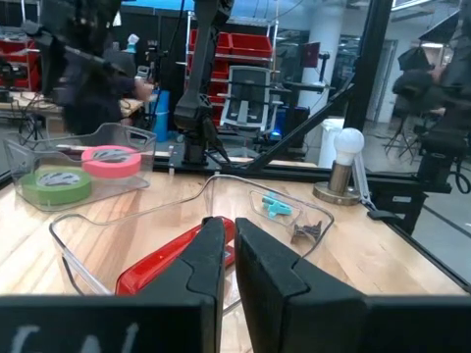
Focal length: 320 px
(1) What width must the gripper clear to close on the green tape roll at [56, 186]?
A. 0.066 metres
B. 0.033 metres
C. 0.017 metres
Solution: A
